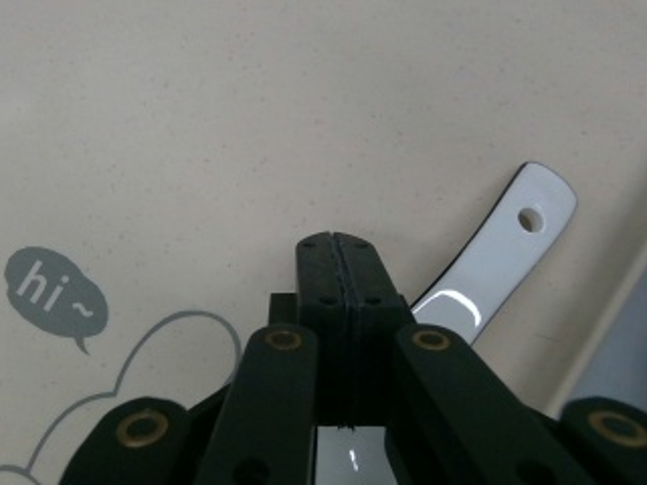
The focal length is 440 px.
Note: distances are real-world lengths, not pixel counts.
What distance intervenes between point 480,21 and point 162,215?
10.6cm

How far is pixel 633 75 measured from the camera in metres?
0.128

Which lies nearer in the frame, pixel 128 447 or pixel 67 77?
pixel 128 447

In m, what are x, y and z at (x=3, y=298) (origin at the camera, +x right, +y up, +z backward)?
(-0.084, -0.015, -0.109)

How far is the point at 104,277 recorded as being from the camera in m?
0.111

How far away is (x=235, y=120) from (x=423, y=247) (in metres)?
0.062

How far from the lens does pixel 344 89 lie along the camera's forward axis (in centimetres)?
12.4

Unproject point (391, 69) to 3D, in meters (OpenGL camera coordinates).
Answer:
(0.019, 0.049, -0.126)

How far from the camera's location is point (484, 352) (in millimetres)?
111

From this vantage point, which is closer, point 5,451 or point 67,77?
point 5,451

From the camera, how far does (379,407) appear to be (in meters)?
0.076

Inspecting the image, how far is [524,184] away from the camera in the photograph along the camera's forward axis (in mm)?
119

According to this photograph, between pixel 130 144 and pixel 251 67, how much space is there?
0.041 m

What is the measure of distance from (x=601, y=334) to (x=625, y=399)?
16 millimetres

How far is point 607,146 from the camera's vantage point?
0.404 feet

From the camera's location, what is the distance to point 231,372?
0.107 meters

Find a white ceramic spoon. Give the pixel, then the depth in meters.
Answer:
(500, 251), 0.115 meters

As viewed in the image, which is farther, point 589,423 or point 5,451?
point 5,451
